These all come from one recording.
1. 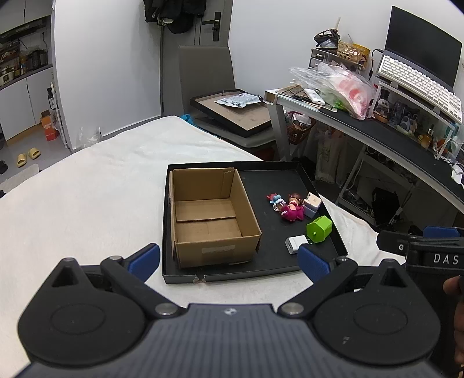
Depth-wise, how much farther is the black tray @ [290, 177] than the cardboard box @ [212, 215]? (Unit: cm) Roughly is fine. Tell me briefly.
Looks like 15 cm.
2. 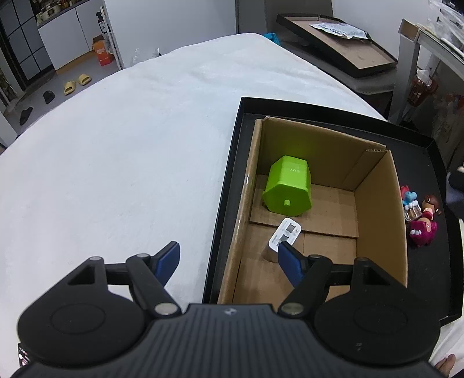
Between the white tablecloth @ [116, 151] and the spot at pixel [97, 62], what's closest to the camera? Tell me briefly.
That's the white tablecloth @ [116, 151].
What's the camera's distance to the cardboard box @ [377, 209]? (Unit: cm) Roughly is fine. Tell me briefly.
It's 20 cm away.
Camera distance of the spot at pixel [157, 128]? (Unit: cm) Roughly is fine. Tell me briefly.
Its depth is about 35 cm.
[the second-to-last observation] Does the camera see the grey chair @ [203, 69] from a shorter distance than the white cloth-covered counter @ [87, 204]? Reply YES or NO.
NO
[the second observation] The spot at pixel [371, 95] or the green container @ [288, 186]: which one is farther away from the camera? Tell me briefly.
Looks like the spot at pixel [371, 95].
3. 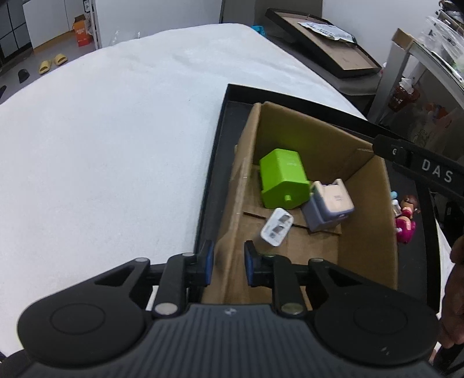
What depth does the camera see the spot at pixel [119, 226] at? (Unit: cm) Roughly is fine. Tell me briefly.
Around 22 cm.
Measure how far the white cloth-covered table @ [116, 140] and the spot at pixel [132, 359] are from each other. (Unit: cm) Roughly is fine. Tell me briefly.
Close to 30 cm.
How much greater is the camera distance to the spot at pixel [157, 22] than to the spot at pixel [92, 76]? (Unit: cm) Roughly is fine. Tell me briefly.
Something like 69 cm.
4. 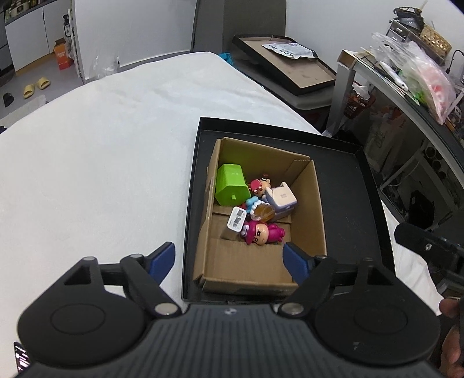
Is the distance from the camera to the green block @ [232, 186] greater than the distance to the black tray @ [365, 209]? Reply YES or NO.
NO
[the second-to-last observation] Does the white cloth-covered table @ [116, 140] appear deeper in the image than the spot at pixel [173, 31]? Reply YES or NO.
NO
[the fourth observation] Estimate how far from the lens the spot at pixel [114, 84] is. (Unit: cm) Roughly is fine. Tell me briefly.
Around 50 cm.
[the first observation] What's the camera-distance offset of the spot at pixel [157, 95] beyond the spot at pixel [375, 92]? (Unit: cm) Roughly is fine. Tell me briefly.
By about 118 cm.
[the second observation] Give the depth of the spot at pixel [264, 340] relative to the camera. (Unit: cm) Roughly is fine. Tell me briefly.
Close to 5 cm.
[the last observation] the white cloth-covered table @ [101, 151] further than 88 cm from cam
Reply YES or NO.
NO
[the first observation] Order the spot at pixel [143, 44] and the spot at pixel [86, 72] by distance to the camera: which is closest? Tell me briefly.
That would be the spot at pixel [86, 72].
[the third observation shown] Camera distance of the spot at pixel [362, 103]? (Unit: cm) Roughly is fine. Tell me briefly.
59 cm.
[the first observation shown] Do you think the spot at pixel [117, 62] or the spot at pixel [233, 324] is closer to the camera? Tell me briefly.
the spot at pixel [233, 324]
